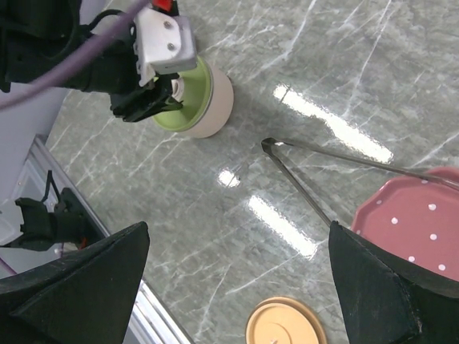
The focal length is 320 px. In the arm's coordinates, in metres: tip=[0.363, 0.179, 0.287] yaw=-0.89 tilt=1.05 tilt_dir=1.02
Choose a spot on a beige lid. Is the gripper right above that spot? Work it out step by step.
Beige lid: pixel (285, 336)
Going straight down, the gripper lands at: (359, 222)
Offset right in the picture ~ -0.095 m
Offset up in the picture ~ -0.149 m
Picture right, in the arm's axes = (cos(yaw), sin(yaw)) = (cos(-0.89), sin(-0.89)) = (0.629, -0.777)
Picture up, in the arm's axes = (-sin(yaw), cos(yaw)) = (0.777, 0.629)
Move = offset right * picture right + offset up * picture up = -0.095 * (0.629, -0.777) + (-0.149) * (0.777, 0.629) = (-0.176, -0.020) m
New position = tip + move = (0.363, 0.179) + (-0.176, -0.020) = (0.187, 0.159) m
Distance to move = sqrt((-0.176)**2 + (-0.020)**2) = 0.177 m
Lined up (within 0.02 m)? 0.177 >= 0.02, so no
